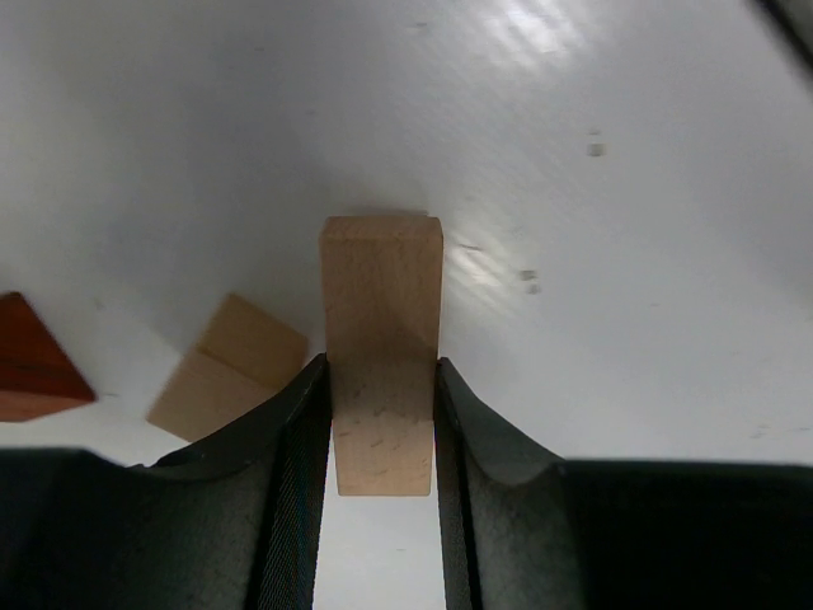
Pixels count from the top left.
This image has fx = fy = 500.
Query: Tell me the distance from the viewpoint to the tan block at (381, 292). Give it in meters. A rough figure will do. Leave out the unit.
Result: 0.13
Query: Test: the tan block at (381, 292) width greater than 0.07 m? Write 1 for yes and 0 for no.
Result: 0
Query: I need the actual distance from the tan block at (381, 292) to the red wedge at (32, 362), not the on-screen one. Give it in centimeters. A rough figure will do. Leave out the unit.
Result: 10
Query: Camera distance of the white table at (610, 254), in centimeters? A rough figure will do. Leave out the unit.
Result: 15
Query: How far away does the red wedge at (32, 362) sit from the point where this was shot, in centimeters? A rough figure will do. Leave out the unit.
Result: 14
